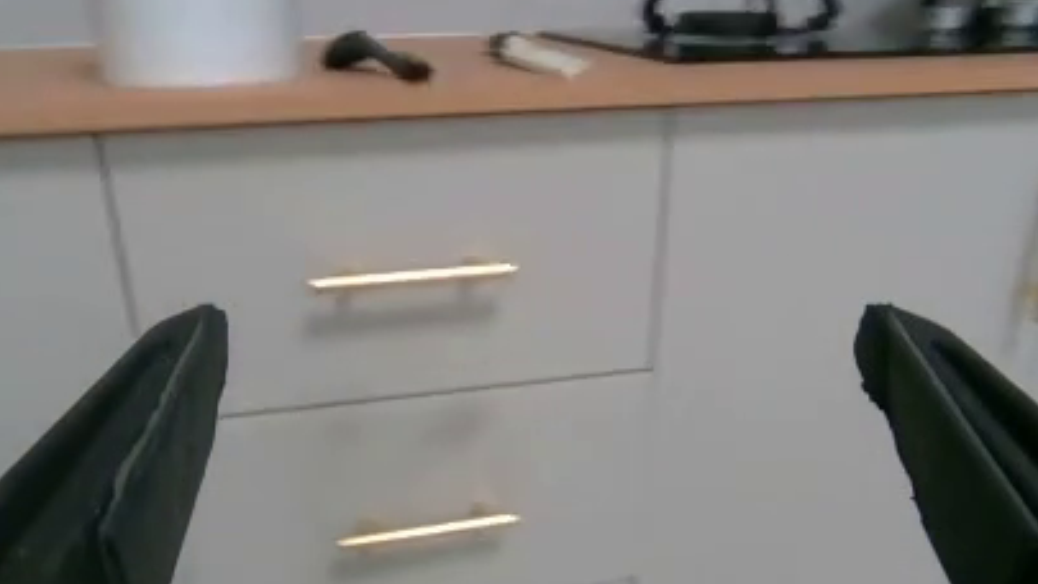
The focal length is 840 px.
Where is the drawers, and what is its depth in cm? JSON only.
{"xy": [490, 211], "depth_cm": 62.5}
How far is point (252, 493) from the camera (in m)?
0.678
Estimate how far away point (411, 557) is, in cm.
74.8
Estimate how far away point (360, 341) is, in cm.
64.4
